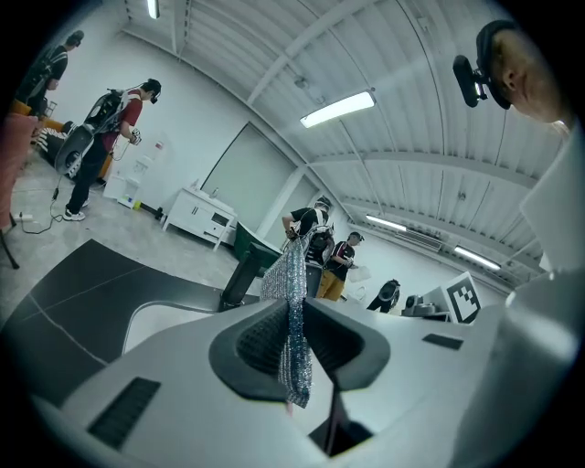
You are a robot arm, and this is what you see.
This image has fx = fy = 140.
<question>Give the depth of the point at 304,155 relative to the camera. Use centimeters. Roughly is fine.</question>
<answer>Approximately 297 cm.</answer>
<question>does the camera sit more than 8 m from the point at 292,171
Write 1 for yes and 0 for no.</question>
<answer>0</answer>
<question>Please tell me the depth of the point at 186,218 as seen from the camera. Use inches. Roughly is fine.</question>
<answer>Approximately 74 in.</answer>
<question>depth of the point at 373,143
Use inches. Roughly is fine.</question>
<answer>Approximately 70 in.</answer>
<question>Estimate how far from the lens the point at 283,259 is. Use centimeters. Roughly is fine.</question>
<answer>Approximately 13 cm.</answer>
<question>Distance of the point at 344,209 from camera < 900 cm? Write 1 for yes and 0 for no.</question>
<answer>1</answer>
